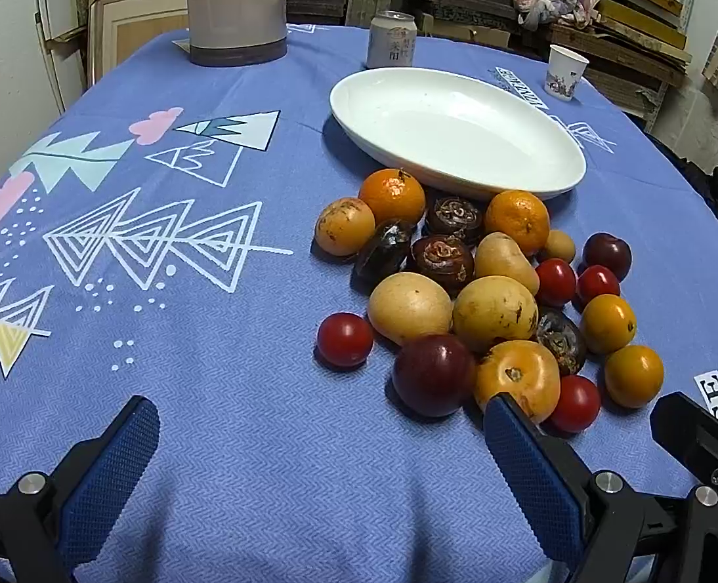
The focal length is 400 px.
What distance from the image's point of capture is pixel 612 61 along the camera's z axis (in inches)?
46.27

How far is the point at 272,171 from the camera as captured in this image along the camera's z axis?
1.029ft

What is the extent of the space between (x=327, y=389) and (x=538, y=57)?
166.4 centimetres

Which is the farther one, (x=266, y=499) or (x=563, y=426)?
(x=563, y=426)

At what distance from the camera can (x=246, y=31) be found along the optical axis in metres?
0.471

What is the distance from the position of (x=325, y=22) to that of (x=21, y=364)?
5.087ft

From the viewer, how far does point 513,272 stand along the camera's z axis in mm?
220

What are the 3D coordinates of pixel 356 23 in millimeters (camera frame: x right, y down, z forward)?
(10, -1025, 1301)

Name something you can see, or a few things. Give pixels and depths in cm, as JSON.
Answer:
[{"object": "orange-yellow fruit", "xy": [520, 374], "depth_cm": 17.5}, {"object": "paper cup", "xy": [566, 73], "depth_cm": 53.5}, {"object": "drink can", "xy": [391, 40], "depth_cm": 46.3}, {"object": "empty white oval plate", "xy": [454, 134], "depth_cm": 38.6}]

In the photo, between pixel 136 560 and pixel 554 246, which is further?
pixel 554 246

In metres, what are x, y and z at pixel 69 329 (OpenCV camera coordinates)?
(-0.168, 0.023, 0.192)

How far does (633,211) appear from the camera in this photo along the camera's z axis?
1.169 ft

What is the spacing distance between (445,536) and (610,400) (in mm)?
133

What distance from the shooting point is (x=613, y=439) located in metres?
0.186

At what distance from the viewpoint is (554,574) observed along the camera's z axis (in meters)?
0.135

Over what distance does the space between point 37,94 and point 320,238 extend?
151.5 centimetres

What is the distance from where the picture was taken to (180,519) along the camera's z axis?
13.7cm

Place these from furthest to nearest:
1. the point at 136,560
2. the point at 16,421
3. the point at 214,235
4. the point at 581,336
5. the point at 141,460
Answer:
1. the point at 214,235
2. the point at 581,336
3. the point at 16,421
4. the point at 136,560
5. the point at 141,460
